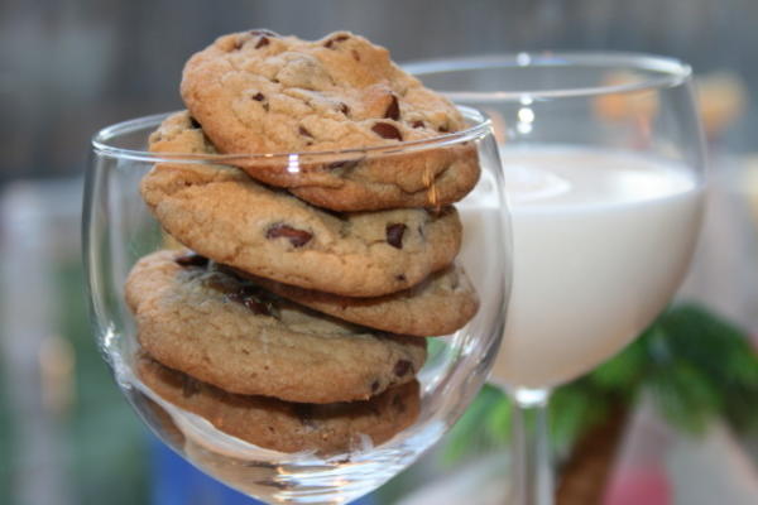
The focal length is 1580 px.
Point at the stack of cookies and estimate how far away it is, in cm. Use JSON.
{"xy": [301, 243], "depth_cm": 27.3}
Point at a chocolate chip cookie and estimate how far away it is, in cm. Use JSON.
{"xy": [298, 231], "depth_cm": 27.4}
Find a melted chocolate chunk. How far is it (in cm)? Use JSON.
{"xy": [289, 234], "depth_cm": 27.4}
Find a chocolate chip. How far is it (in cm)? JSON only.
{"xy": [253, 301], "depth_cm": 28.5}
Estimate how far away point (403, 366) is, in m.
0.29
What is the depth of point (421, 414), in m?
0.30
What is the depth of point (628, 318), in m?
0.40
